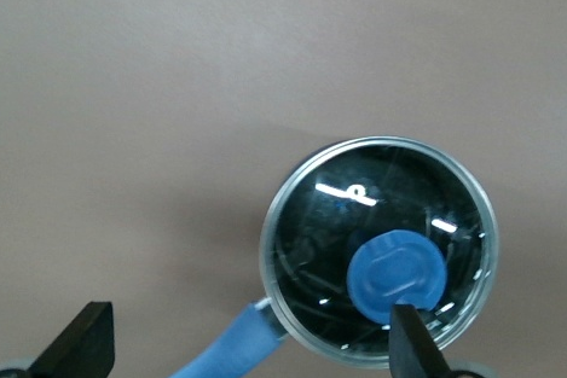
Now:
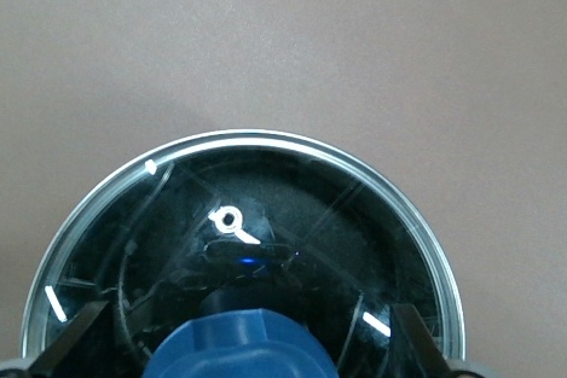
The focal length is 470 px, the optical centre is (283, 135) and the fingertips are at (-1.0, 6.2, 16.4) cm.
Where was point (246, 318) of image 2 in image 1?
[390, 235]
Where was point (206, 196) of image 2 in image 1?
[339, 182]
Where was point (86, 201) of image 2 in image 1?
[275, 203]
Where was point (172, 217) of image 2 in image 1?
[325, 199]
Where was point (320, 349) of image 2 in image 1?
[429, 241]
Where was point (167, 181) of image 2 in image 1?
[315, 181]
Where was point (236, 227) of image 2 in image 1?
[361, 195]
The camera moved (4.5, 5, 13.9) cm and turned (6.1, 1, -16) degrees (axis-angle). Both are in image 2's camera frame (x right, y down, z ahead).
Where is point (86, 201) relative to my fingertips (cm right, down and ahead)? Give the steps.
Match in image 1: (275, 203)
Lens distortion: small
Corrected for the turn = (275, 203) rotated by (-6.1, -1, 16) degrees = (241, 248)
Parallax in x = 241 − 86 = 155 px
Pixels from centre = 241 − 283 = -42 px
Depth = (focal length × move right − pixels from centre × move ahead) ÷ parallax = (470 × 4.5 − (-42) × 13.9) ÷ 155 = (2115 − (-583.8)) ÷ 155 = 2698.8 ÷ 155 = 17.4 cm
Right of the camera = (x − centre x) × depth ÷ focal length = (86 − 283) × 17.4 ÷ 470 = -7.3 cm
Down from the camera = (y − centre y) × depth ÷ focal length = (201 − 135) × 17.4 ÷ 470 = 2.4 cm
From the fingertips = (right, down, depth) − fingertips = (-7.3, 2.4, 17.4) − (-1.0, 6.2, 16.4) = (-6.3, -3.8, 1.0) cm
Would closing now pinch that exact spot? no
